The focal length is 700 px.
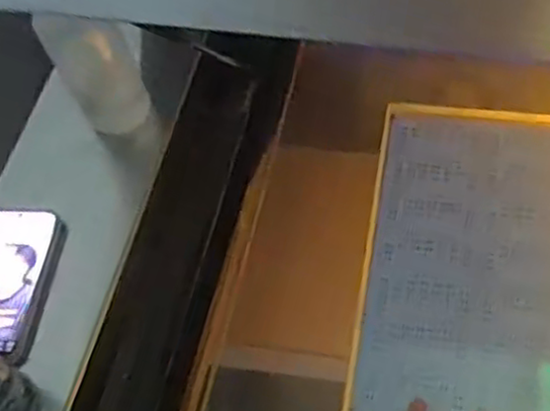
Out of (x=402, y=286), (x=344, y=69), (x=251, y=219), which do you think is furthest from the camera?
(x=344, y=69)

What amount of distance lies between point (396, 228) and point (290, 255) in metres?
0.132

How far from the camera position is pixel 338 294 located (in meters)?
0.812

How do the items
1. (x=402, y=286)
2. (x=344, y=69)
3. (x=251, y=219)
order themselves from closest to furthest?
1. (x=402, y=286)
2. (x=251, y=219)
3. (x=344, y=69)

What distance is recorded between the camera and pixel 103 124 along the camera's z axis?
783 millimetres

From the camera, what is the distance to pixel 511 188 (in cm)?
73.8

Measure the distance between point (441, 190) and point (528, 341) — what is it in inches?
7.75

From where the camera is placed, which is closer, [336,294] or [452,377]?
[452,377]

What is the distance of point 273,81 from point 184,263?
10.07 inches

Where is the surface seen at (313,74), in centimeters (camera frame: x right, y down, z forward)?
(5.1, -16.4, 91.1)

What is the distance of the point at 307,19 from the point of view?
33.44 inches

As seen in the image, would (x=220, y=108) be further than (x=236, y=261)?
Yes

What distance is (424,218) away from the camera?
0.739 metres

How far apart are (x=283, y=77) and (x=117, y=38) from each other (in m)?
0.208

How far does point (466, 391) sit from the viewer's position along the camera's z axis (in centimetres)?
62.3

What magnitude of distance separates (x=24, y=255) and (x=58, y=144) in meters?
0.144

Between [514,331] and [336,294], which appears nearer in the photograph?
[514,331]

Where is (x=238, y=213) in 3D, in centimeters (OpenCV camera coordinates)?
(-3.7, 1.0, 76.6)

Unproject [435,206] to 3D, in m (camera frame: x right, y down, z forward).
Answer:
(0.174, 0.001, 0.743)

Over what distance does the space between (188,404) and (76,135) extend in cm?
32.1

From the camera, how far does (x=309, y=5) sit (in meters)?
0.839

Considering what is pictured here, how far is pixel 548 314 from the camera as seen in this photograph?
25.70 inches

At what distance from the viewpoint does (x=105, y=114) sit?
0.776 m
